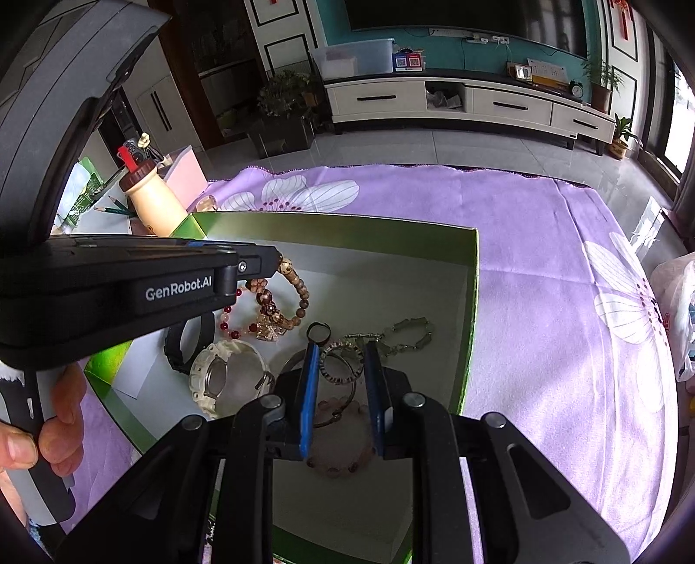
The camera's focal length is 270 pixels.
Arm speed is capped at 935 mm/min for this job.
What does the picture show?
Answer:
Black grippers reach into an open green-edged box of bracelets and watches on a purple floral tablecloth in a living room.
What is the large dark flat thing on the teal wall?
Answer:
A television
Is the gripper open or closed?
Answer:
The gripper in front is partly open.
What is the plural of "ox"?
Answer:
Oxen
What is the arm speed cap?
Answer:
935 mm/min
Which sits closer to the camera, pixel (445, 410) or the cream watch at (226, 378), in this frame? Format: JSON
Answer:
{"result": "pixel (445, 410)"}
